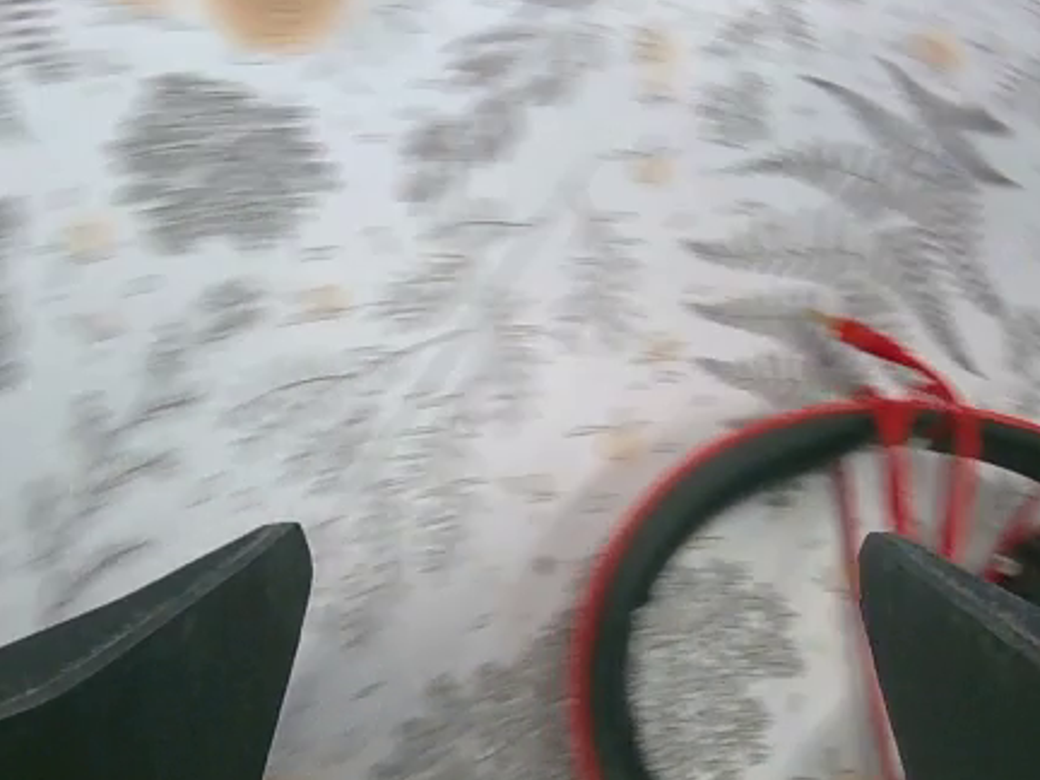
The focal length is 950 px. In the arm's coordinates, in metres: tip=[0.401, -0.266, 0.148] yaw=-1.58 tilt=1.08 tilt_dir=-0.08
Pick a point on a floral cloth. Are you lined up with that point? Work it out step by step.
Floral cloth: at (376, 201)
Spot straight below the gripper: (529, 586)
Offset right in the picture ≈ -0.049 m
Offset up in the picture ≈ 0.115 m
Picture right, in the arm's axes = (cos(yaw), sin(yaw)) = (cos(-1.58), sin(-1.58)) = (-0.009, -1.000)
Picture up, in the arm's axes = (-sin(yaw), cos(yaw)) = (1.000, -0.009)
Move = offset right × picture right + offset up × picture up = -0.049 × (-0.009, -1.000) + 0.115 × (1.000, -0.009) = (0.115, 0.048) m
New position = tip + move = (0.401, -0.266) + (0.115, 0.048) = (0.516, -0.218) m
Length of the move = √(0.115² + 0.048²) = 0.125 m
Lined up (within 0.02 m)? 0.125 ≥ 0.02, so no
